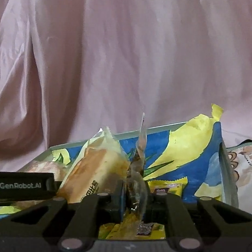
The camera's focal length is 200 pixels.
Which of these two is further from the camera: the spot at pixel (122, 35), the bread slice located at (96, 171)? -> the spot at pixel (122, 35)
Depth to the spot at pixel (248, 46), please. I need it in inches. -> approx. 14.3in
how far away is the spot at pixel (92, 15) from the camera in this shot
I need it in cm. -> approx. 47.0cm
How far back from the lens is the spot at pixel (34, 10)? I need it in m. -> approx. 0.372m
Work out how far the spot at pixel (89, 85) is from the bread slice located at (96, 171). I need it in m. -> approx. 0.363m
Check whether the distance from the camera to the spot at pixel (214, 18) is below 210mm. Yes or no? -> no
